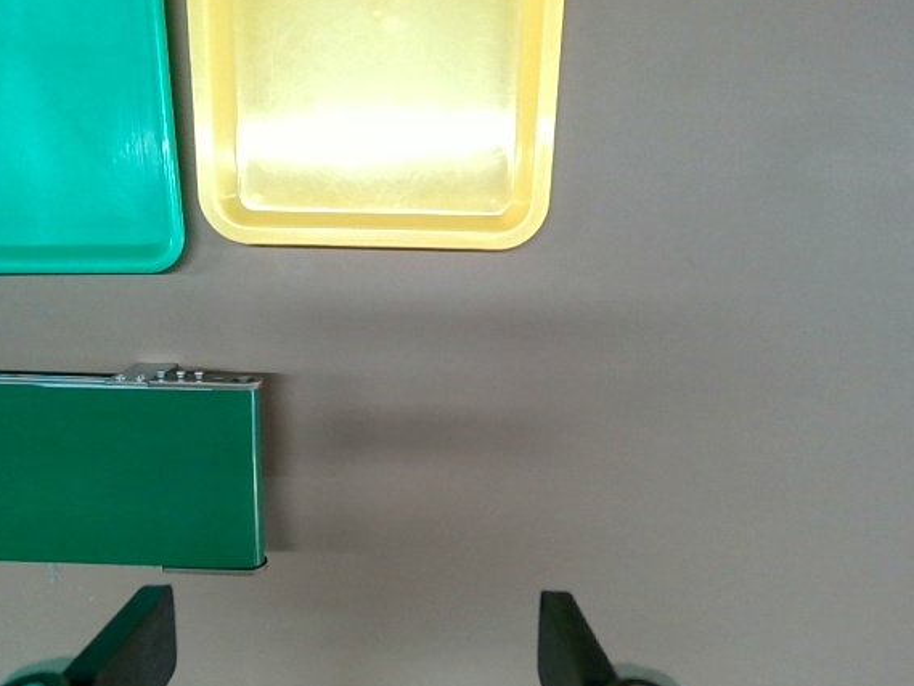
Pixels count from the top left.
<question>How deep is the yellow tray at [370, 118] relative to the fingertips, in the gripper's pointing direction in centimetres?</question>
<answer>34.0</answer>
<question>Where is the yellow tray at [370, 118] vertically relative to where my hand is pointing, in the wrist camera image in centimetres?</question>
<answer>up 22.2</answer>
